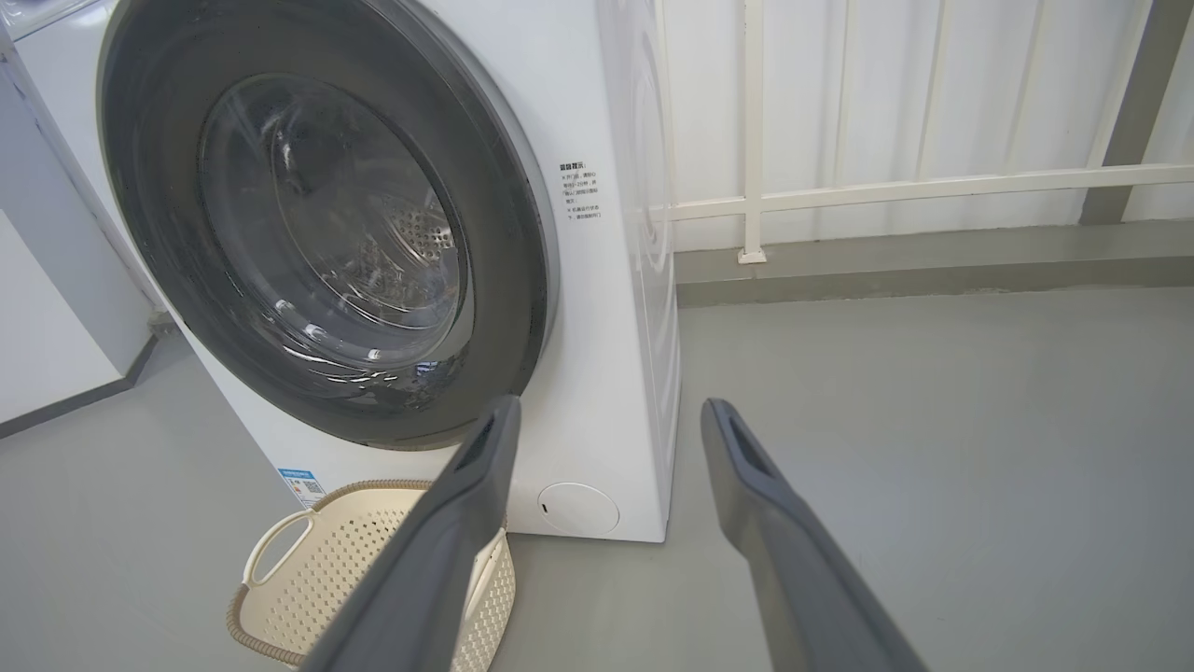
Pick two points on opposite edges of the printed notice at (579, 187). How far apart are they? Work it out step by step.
True size ≈ 4.6 cm
Edge pixels: (577, 161), (583, 219)
Size in pixels = √((583 − 577)² + (219 − 161)²) = 58 px
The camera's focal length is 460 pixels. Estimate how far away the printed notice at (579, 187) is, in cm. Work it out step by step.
Distance = focal length × true size / size in pixels = 460 × 4.6 / 58 = 36.5 cm
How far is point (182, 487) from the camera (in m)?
0.867
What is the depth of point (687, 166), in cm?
113.9
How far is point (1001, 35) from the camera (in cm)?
90.4
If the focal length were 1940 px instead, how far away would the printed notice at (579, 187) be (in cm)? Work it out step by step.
Distance = focal length × true size / size in pixels = 1940 × 4.6 / 58 = 153.9 cm
